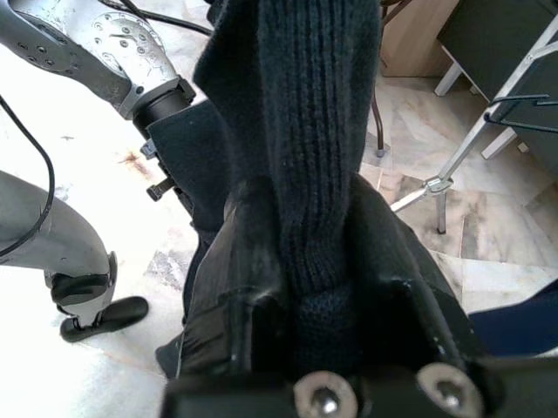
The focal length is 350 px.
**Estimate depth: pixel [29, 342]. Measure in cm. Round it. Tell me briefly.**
The estimated depth of pixel [29, 342] from the camera is 79 centimeters.

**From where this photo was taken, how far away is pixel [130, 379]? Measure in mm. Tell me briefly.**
Pixel [130, 379] is at a depth of 792 millimeters.

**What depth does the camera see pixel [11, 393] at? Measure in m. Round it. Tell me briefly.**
Pixel [11, 393] appears at a camera distance of 0.74 meters.

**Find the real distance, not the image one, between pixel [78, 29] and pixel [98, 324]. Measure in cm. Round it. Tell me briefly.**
The distance separating pixel [78, 29] and pixel [98, 324] is roughly 73 centimeters.

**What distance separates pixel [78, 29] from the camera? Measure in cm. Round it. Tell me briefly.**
The camera sees pixel [78, 29] at a depth of 24 centimeters.

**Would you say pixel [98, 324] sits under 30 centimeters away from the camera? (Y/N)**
N

